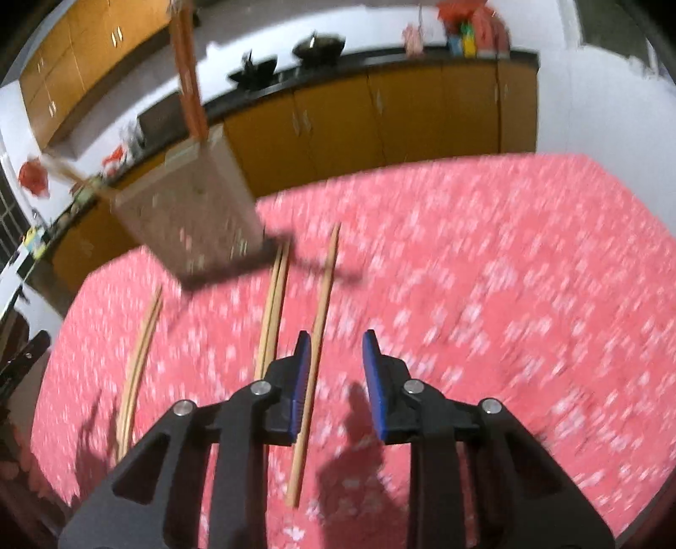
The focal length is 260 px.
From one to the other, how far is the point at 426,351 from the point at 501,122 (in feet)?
5.548

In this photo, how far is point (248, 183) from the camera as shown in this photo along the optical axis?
133.0cm

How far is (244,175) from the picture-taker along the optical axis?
1288mm

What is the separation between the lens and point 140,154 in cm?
117.5

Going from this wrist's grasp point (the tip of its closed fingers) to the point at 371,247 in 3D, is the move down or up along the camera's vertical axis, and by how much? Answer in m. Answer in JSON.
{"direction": "up", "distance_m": 0.064}

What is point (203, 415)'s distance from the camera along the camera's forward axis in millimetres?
68

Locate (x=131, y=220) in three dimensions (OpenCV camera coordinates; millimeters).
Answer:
(-207, -55, 196)

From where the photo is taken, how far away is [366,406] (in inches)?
6.01

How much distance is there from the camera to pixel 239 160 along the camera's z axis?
1.220m

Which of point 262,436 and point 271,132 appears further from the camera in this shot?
point 271,132

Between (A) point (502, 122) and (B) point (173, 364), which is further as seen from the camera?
(A) point (502, 122)

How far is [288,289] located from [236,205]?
9.3 centimetres

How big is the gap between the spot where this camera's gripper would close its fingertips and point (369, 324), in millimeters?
70

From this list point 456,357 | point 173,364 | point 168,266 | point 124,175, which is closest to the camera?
point 456,357

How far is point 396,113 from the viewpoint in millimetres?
1139

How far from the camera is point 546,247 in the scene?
0.645ft

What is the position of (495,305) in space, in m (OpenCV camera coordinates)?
(0.124, 0.023, 0.175)

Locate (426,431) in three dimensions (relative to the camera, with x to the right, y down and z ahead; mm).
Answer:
(25, 43, 59)

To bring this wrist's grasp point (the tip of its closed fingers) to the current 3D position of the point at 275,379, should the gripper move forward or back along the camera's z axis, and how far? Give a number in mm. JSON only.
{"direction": "back", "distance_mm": 42}

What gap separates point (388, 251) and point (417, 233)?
0.038 metres

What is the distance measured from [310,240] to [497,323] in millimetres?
205

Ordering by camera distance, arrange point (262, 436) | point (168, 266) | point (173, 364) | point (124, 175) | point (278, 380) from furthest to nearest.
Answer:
point (124, 175)
point (168, 266)
point (173, 364)
point (278, 380)
point (262, 436)

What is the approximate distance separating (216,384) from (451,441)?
0.191 metres

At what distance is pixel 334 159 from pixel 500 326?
1326 millimetres

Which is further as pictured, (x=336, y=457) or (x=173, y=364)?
(x=173, y=364)

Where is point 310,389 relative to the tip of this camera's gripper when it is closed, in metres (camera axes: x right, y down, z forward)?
(-0.020, 0.044, 0.040)

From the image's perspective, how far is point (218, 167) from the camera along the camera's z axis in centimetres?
18.8
